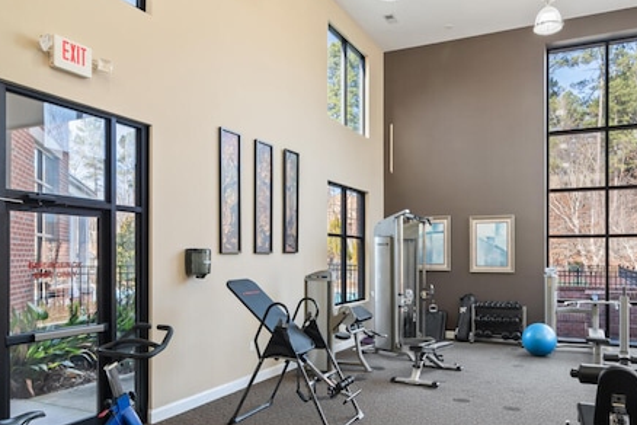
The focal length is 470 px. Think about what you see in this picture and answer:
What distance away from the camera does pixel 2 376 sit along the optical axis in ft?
10.7

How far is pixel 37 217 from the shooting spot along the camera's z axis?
3.61 metres

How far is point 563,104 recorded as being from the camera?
25.1 ft

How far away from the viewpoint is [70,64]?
3.70 m

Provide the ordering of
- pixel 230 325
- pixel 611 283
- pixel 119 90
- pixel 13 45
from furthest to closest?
pixel 611 283
pixel 230 325
pixel 119 90
pixel 13 45

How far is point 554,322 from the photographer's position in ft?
22.2

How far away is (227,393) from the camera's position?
4.89 metres

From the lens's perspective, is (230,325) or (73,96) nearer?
(73,96)

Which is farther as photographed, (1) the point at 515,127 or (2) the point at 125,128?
(1) the point at 515,127

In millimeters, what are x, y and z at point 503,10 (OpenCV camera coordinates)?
(2962, -3180, 7387)

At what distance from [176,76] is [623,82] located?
6.81 meters

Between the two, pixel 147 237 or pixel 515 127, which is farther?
pixel 515 127

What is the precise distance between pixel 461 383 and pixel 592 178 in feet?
14.7

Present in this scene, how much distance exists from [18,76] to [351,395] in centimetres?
361

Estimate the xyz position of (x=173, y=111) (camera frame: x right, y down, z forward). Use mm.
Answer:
(-1302, -913, 4589)

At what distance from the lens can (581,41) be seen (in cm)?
751

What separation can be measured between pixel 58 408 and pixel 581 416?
12.2 ft

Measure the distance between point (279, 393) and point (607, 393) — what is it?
3.48 m

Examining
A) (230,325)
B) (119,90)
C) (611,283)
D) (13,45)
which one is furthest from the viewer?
(611,283)

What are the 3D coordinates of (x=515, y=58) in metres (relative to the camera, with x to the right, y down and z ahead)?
(3.40, -2.62, 7.91)

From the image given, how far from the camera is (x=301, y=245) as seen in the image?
6329 millimetres

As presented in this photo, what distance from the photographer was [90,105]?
3.91 meters

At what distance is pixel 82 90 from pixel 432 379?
4.49m
